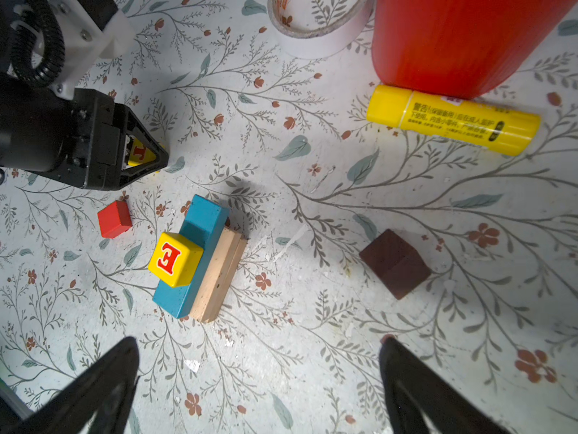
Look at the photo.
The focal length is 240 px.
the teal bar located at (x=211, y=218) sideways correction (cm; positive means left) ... +3.6
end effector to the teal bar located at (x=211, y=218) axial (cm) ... 10.7
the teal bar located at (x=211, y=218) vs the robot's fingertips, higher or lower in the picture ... higher
